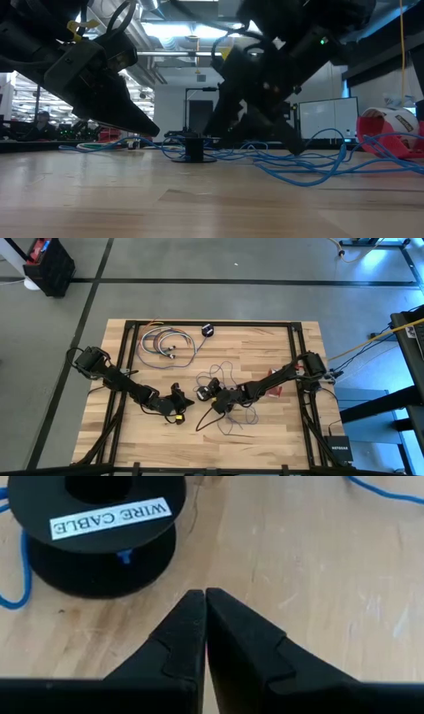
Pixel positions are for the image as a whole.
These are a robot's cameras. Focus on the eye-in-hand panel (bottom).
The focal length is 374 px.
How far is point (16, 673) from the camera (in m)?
0.129
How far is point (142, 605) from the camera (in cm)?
15.0
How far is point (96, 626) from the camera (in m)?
0.143
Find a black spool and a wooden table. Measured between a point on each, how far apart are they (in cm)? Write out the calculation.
Black spool: at (97, 514), depth ~ 13.3 cm
Wooden table: at (387, 596), depth ~ 16.5 cm
Difference in the image plane ~ 12.8 cm
Depth difference = 16.5 - 13.3 = 3.2 cm
Total distance = sqrt(difference in the image plane**2 + depth difference**2) = sqrt(12.8**2 + 3.2**2) = 13.2 cm
